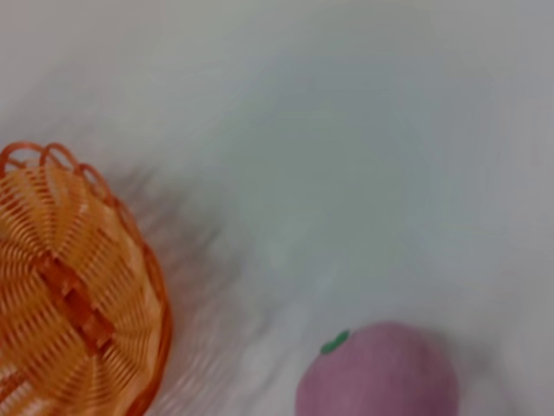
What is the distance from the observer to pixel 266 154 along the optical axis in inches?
11.81

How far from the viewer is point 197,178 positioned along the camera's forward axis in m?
0.307

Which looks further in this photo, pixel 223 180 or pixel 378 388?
pixel 223 180

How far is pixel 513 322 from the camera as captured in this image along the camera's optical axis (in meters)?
0.233

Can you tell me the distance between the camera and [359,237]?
0.876 feet

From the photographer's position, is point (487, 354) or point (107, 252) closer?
point (487, 354)

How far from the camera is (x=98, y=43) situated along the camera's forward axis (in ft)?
1.221

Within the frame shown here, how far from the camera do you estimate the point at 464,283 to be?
0.245 meters

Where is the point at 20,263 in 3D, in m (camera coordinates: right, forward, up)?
(-0.154, 0.310, -0.031)

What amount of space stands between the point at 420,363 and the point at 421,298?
0.053 m

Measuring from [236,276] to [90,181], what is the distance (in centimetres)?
9.9

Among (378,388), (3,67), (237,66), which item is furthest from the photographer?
(3,67)

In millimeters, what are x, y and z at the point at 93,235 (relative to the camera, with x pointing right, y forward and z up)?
(-108, 301, -15)

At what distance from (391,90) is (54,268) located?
217 mm

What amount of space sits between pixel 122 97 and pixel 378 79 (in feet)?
0.549

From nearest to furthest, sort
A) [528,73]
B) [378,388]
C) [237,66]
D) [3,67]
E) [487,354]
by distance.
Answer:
[378,388] < [487,354] < [528,73] < [237,66] < [3,67]

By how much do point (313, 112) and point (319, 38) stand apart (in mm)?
51

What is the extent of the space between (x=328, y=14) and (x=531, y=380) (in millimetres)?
230

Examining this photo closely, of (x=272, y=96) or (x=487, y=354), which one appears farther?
(x=272, y=96)

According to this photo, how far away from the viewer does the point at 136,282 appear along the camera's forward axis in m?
0.282

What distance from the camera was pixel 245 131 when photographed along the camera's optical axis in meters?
0.310

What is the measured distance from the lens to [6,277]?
0.306 metres

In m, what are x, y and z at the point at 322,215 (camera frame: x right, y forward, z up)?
(0.021, 0.277, -0.003)
